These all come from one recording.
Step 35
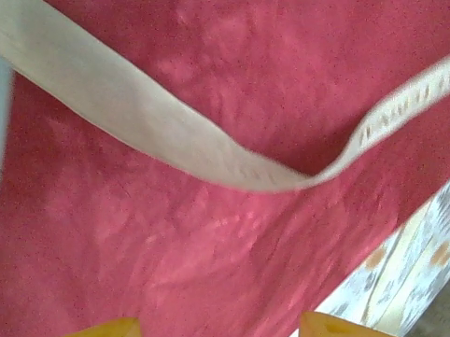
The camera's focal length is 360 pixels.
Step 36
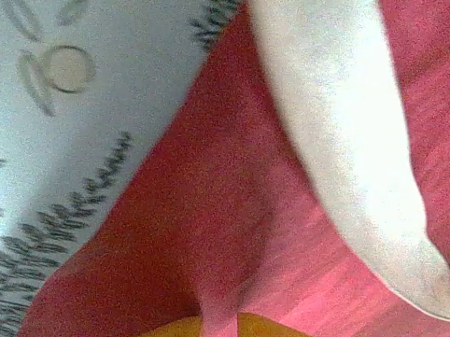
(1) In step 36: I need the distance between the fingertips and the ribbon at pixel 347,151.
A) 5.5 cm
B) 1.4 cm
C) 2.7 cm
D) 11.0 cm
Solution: A) 5.5 cm
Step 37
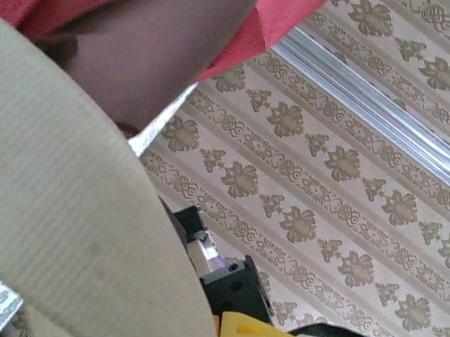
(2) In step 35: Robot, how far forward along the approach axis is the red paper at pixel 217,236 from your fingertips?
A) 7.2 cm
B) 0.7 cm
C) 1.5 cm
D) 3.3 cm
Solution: A) 7.2 cm
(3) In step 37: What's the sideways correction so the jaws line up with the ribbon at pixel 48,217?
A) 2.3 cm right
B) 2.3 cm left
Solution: B) 2.3 cm left
